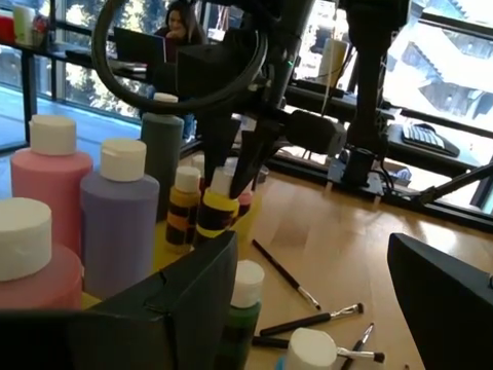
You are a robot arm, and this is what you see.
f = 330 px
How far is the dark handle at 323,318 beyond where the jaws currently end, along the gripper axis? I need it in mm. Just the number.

181

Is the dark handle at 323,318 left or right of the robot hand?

right

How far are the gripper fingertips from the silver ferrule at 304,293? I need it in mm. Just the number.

284

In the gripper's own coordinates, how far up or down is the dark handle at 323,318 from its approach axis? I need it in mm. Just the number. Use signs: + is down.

188

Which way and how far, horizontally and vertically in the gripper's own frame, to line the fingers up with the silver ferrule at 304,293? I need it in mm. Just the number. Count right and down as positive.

[15, 184]

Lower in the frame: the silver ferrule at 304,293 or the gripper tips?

the silver ferrule at 304,293

